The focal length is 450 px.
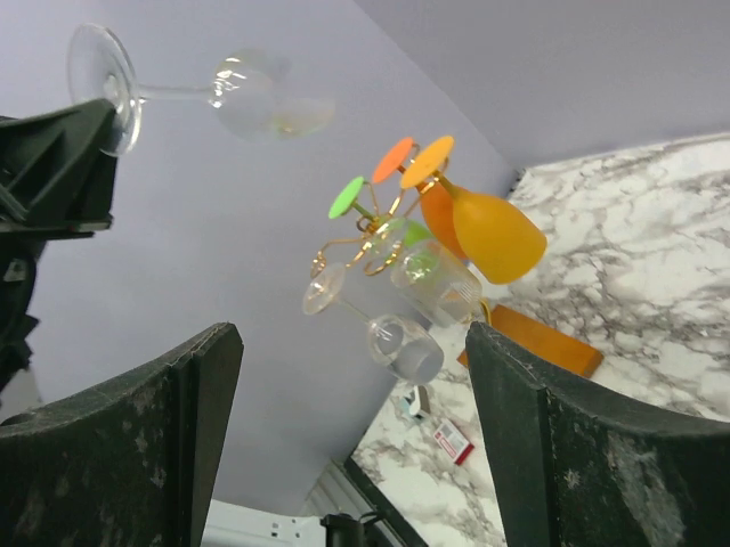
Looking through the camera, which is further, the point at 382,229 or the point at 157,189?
the point at 157,189

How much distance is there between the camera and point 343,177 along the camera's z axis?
844mm

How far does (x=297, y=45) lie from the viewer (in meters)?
0.783

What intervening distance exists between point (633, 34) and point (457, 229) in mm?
381

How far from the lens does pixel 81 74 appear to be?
0.846ft

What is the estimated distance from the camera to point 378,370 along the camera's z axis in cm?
91.3

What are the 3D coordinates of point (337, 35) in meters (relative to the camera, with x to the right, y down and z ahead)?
(-0.058, -0.442, 0.813)

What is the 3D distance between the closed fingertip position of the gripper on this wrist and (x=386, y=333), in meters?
0.374

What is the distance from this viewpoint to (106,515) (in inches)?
2.92

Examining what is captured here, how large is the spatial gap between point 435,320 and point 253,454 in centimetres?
52.8

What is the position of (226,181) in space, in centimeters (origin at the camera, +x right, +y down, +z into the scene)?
(-24.0, -16.0, 75.2)

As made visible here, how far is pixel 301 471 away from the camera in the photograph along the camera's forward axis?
86.1 cm

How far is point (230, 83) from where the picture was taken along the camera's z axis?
309 millimetres

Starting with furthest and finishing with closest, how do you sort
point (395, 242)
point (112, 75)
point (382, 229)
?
point (382, 229), point (395, 242), point (112, 75)

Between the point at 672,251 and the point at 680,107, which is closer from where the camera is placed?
the point at 672,251

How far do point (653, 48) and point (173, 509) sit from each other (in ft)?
2.450

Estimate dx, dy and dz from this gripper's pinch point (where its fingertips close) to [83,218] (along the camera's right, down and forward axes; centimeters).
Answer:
(-18.0, -5.8, 14.0)

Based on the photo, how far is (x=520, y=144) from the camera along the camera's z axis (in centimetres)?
93.3

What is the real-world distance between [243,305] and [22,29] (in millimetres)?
503

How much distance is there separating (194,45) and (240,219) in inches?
11.26

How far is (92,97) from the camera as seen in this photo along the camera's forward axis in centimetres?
26.0

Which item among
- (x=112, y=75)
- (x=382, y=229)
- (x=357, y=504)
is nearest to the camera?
(x=112, y=75)

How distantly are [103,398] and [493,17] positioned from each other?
783mm

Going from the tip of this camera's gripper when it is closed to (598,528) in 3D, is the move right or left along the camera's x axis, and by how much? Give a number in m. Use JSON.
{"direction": "right", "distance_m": 0.041}

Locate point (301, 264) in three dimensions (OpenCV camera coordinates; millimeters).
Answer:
(-122, -22, 822)

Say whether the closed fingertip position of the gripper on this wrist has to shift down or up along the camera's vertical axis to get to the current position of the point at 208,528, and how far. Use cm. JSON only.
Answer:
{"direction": "down", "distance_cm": 26.0}
